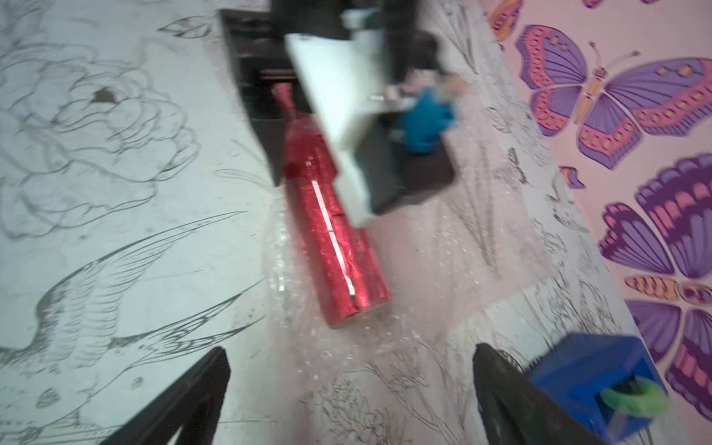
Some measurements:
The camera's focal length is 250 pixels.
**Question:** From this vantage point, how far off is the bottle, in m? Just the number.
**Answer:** 0.178

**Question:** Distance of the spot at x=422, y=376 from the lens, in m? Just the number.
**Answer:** 0.225

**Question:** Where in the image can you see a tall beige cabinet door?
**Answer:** not in the image

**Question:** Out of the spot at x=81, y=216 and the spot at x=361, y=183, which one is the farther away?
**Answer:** spot at x=81, y=216

